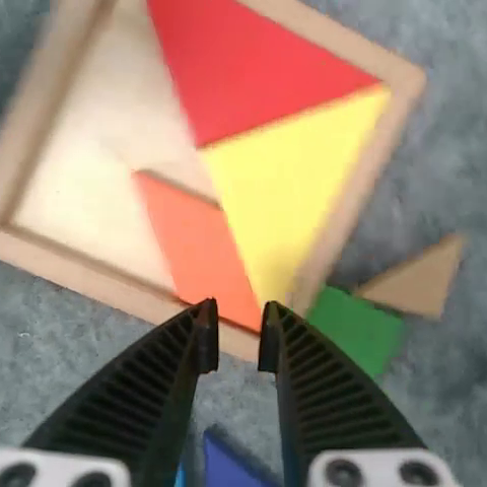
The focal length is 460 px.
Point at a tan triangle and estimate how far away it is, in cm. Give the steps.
Pixel: (417, 284)
Endpoints: (406, 261), (438, 317)
Size in the image = √((438 - 406)² + (317 - 261)²) = 64 px
Physical size ≈ 2.4 cm
Distance from the camera = focal length × physical size / size in the image = 460 × 2.4 / 64 = 17.2 cm
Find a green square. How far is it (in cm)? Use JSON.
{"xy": [356, 330], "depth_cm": 16.7}
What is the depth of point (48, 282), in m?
0.164
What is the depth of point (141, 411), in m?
0.087
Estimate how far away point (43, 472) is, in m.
0.070
